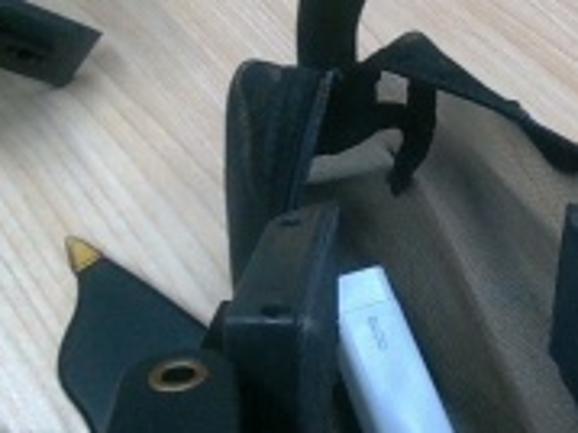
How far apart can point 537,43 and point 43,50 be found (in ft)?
0.620

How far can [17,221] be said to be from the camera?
238 mm

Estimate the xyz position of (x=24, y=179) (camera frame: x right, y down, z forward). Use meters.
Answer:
(-0.087, -0.012, 0.248)

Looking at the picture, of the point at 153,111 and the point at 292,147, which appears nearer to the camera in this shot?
the point at 292,147

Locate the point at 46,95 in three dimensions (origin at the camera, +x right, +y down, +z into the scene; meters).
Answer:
(-0.087, -0.044, 0.269)

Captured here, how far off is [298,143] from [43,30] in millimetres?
127

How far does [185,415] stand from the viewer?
6.6 centimetres

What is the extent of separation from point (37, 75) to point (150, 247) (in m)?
0.078

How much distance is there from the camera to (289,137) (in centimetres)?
16.4

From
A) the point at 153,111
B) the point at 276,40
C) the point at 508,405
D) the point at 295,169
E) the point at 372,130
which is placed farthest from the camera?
the point at 276,40

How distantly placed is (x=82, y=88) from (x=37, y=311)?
9.2cm

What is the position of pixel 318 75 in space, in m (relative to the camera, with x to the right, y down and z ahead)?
(0.008, -0.037, 0.185)

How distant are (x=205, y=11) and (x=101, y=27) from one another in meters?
0.041

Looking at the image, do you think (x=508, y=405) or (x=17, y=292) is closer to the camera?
(x=508, y=405)

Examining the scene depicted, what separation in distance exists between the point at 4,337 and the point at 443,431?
0.129 m

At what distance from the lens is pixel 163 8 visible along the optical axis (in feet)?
0.974

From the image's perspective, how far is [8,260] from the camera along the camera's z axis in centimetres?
23.0

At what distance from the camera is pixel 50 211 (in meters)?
0.240

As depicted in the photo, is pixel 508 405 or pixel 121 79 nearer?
pixel 508 405

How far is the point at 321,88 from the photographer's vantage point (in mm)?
178

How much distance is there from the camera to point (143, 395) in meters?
0.069

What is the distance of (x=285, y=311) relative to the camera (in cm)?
7.6

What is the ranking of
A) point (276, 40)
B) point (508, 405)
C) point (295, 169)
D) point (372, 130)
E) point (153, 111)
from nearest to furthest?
point (295, 169), point (508, 405), point (372, 130), point (153, 111), point (276, 40)
